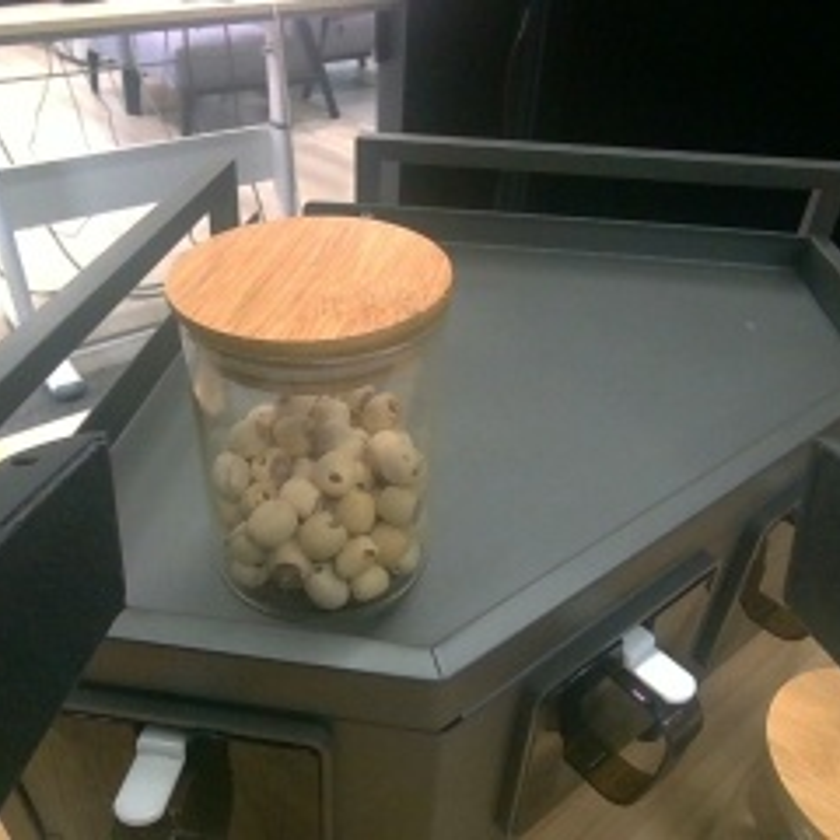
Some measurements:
Query: Work out how long the jar near (309, 299) is. Give it in cm. Reply in plain English.
Result: Probably 10.0 centimeters.
Query: For the jar near (309, 299), is its width over 8 centimeters? Answer yes or no.
Result: No
Query: Find the depth of the jar near (309, 299). Give it in cm. Reply in plain English.
Result: I'd estimate 16.0 centimeters.
